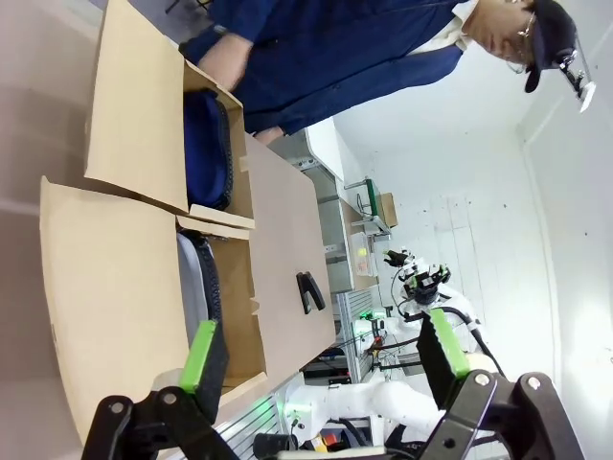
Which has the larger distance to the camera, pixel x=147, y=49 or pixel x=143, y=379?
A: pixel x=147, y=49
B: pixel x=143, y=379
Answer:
A
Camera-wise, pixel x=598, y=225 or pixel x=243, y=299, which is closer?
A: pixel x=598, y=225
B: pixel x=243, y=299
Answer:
B
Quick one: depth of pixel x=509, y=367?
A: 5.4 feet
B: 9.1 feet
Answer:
B
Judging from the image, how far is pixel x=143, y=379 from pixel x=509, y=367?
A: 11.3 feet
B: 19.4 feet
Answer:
A
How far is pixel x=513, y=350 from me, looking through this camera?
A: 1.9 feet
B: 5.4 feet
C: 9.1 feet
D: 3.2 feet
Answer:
C
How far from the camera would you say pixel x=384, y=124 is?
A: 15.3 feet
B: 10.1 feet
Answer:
B
